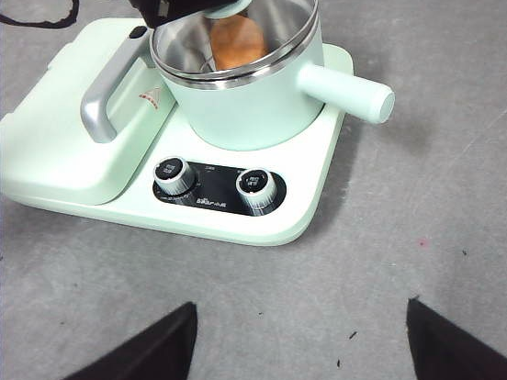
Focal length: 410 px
How much left-right adjustment before the fingers are lined up with the pot near (248, 98)? Report lengths in centimetres.
Answer: 4.5 left
How much left-right adjustment before the fingers are lined up with the orange-brown potato near (240, 38)? Report lengths in centimetres.
Answer: 5.4 left
What's the along-axis gap between the gripper tips and the orange-brown potato near (240, 38)? Report lengths in centimetres. Number only.
Answer: 29.7
How far is it, along the gripper's heading, from the fingertips to the pot near (248, 98)? Report lengths in centimetres. Number only.
Answer: 26.3
